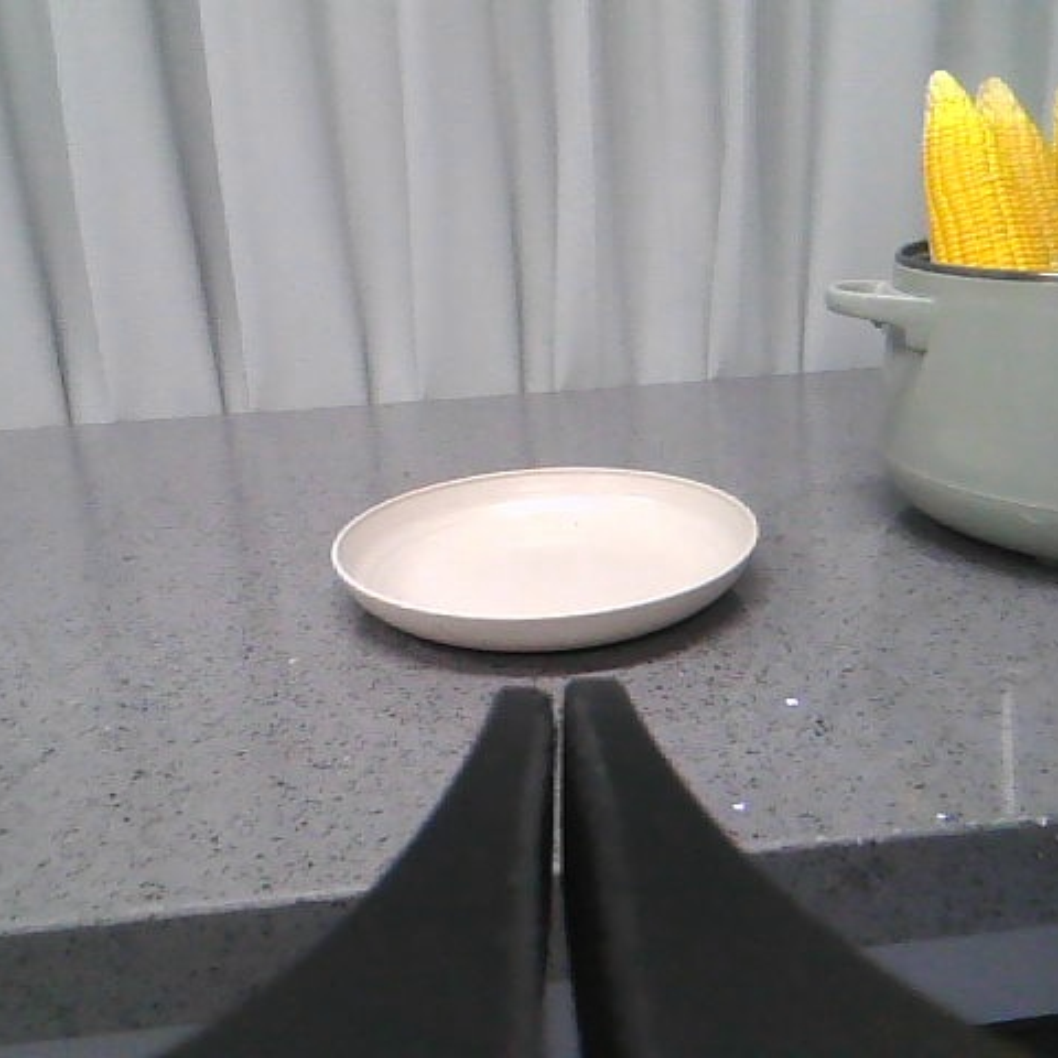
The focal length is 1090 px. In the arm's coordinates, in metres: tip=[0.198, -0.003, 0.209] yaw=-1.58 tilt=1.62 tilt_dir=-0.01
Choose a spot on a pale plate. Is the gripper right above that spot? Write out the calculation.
Pale plate: pixel (556, 556)
Going straight down, the gripper lands: below the image
Gap right in the image ≈ 0.001 m
Gap up in the image ≈ 0.393 m
Image right, in the arm's axes = (cos(yaw), sin(yaw)) = (cos(-1.58), sin(-1.58)) = (-0.009, -1.000)
Image up, in the arm's axes = (-sin(yaw), cos(yaw)) = (1.000, -0.009)
Move = gap right × image right + gap up × image up = 0.001 × (-0.009, -1.000) + 0.393 × (1.000, -0.009) = (0.393, -0.005) m
New position = tip + move = (0.198, -0.003) + (0.393, -0.005) = (0.591, -0.008) m
Length of the move = √(0.393² + (-0.005)²) = 0.393 m
Lined up (within 0.02 m)? 0.393 ≥ 0.02, so no
